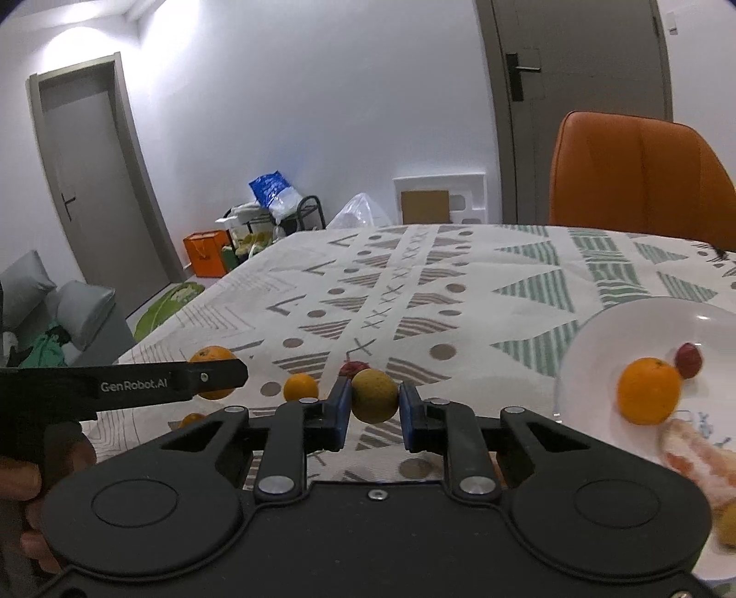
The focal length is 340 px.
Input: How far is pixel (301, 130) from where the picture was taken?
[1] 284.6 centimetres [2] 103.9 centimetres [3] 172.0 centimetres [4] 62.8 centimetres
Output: 3
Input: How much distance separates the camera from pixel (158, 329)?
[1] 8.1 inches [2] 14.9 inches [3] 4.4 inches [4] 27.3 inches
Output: 2
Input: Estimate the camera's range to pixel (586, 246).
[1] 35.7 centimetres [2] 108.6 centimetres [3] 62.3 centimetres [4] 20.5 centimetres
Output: 1
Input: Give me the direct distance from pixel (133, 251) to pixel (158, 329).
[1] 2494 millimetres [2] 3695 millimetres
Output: 1
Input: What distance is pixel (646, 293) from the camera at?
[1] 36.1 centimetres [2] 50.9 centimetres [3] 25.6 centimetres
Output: 3
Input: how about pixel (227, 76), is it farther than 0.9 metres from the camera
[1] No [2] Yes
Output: 2
